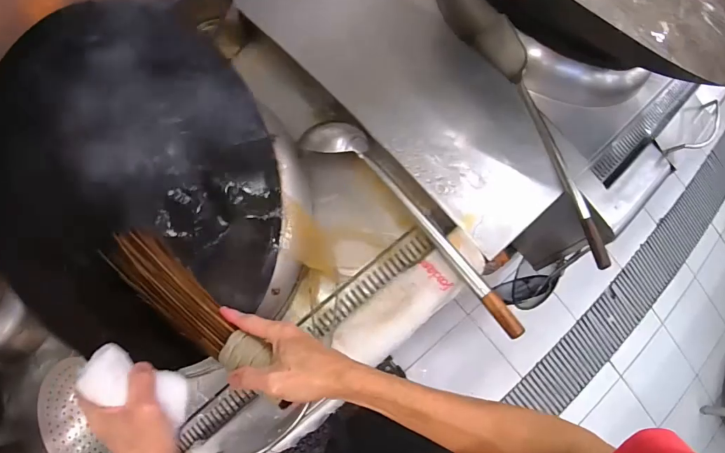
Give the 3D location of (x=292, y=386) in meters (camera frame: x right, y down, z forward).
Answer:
(-0.063, 0.140, 0.357)

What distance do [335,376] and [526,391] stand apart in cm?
126.7

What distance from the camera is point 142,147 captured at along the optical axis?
528 mm

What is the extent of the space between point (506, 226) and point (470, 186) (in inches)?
3.58

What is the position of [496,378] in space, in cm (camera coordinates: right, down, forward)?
(47.0, 51.9, 138.3)

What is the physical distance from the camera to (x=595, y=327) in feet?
4.61

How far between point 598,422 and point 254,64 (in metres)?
1.54

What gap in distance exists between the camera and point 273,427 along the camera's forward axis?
1.931 feet

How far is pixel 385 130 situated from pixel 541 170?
286mm

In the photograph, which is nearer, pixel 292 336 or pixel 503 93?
pixel 292 336

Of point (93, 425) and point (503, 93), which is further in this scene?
point (503, 93)

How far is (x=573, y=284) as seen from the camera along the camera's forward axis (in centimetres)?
137.6

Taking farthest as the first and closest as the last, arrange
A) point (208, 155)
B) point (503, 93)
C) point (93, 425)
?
1. point (503, 93)
2. point (208, 155)
3. point (93, 425)

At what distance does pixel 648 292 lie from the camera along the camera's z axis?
1.44 m

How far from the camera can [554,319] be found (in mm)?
1392

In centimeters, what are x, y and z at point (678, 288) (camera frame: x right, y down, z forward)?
(130.3, 20.3, 141.6)

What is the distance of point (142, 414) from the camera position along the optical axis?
11.47 inches

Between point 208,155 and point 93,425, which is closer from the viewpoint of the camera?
point 93,425

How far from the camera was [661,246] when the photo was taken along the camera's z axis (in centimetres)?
147.3

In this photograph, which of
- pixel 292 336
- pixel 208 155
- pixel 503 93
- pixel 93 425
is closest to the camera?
pixel 93 425

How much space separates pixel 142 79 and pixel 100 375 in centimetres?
37.2

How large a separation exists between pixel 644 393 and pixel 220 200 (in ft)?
5.09

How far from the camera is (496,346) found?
1385 millimetres
